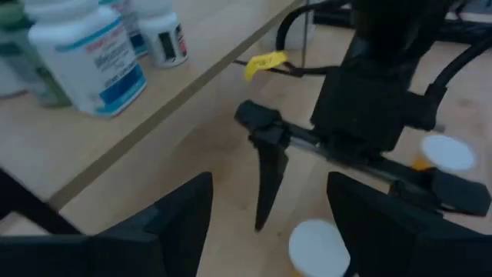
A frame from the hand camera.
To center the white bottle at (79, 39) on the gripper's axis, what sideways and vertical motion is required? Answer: 10.8 cm left, 6.2 cm up
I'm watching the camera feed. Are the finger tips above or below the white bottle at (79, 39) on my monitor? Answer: Below
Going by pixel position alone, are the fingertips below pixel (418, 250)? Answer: No
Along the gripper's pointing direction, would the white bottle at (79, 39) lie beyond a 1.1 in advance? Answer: Yes
